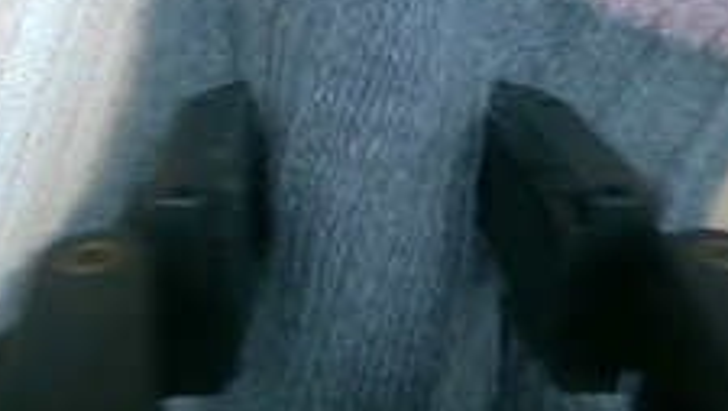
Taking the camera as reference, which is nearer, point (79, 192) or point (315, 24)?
point (315, 24)

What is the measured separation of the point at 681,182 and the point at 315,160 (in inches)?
2.16

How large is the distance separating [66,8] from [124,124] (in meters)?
0.02

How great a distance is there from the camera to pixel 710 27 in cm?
9.4

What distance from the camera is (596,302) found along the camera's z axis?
0.07 m

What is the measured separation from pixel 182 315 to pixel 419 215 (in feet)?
0.11

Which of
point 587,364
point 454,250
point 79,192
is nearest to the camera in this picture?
point 587,364

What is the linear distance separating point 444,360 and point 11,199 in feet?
0.24

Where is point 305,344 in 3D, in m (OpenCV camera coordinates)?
(-0.007, 0.017, 0.089)

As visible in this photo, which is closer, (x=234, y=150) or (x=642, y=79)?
(x=234, y=150)

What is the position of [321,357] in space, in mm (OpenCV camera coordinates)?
(-5, 19, 89)

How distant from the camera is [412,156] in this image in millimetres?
90

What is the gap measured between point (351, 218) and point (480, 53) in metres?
0.03

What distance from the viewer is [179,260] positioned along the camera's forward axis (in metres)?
0.07

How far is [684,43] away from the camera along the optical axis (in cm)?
9.5

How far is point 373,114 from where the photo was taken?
0.09 meters

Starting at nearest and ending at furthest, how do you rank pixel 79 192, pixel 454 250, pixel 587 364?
1. pixel 587 364
2. pixel 454 250
3. pixel 79 192

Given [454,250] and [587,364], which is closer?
[587,364]

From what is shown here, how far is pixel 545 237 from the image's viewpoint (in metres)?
0.07

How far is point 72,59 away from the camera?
0.11m

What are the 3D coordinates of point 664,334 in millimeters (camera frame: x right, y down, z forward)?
(27, 11, 65)

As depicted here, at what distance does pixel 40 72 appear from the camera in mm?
111

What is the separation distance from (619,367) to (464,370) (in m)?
0.03
